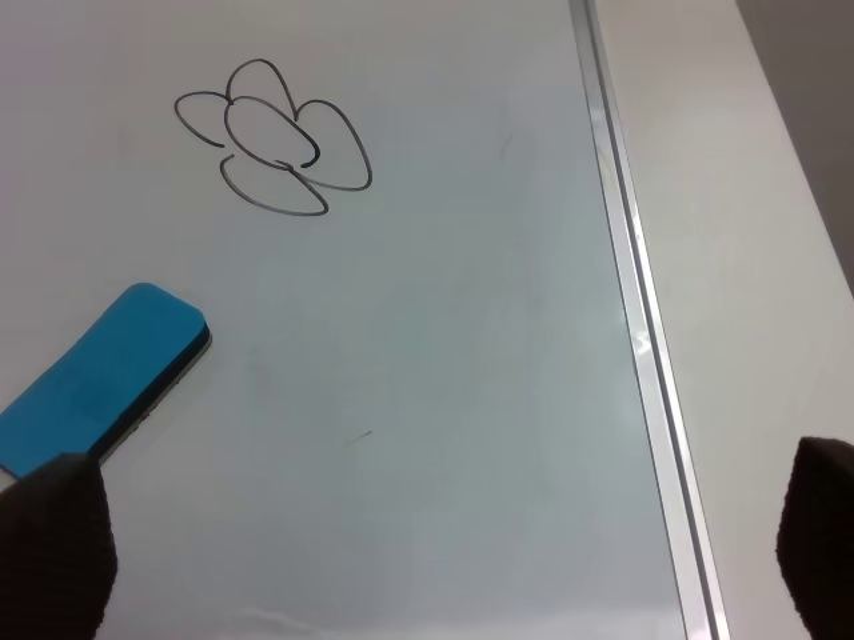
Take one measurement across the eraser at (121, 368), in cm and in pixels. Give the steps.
Real size ≈ 11.8 cm
Endpoints: (12, 477), (188, 303)
Size in pixels = √((188 − 12)² + (477 − 303)²) = 247 px
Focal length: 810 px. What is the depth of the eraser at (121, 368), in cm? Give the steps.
Distance from the camera = focal length × real size / size in pixels = 810 × 11.8 / 247 = 38.7 cm
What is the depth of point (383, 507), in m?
0.390
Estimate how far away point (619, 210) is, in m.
0.515
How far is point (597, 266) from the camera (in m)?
0.485
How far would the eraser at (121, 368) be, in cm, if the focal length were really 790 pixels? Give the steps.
Distance from the camera = focal length × real size / size in pixels = 790 × 11.8 / 247 = 37.7 cm
